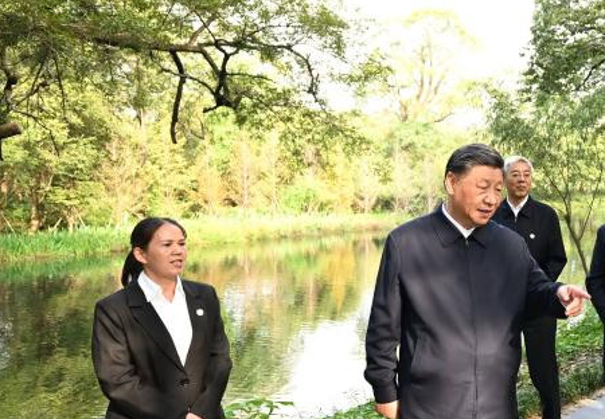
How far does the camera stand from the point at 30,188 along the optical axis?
27541 mm

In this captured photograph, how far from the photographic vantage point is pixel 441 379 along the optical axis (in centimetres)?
227

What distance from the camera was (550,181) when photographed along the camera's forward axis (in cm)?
1888

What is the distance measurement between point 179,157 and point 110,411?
30.6 metres

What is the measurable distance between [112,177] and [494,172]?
92.1 ft

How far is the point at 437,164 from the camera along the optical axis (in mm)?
36398

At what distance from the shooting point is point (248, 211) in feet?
117

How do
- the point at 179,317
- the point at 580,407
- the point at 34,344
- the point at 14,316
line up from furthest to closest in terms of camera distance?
the point at 14,316 > the point at 34,344 > the point at 580,407 > the point at 179,317

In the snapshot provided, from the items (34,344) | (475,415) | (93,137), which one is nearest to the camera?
(475,415)

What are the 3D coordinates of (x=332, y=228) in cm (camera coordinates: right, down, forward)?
(193, 115, 3659)

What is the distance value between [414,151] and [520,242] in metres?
35.9

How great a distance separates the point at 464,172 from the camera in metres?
2.31

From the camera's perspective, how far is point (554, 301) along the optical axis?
2.41m

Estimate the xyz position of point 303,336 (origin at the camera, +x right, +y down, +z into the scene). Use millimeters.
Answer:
(84, 2594, 12977)

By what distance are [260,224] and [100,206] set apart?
24.4 ft

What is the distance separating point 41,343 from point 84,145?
44.8 ft

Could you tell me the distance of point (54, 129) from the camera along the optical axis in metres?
22.0

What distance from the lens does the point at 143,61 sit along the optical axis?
11.1 m

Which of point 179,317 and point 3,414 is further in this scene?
point 3,414

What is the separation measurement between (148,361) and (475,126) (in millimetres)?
31308

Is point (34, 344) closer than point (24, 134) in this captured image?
Yes

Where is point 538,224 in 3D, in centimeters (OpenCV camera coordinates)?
(171, 11, 433)
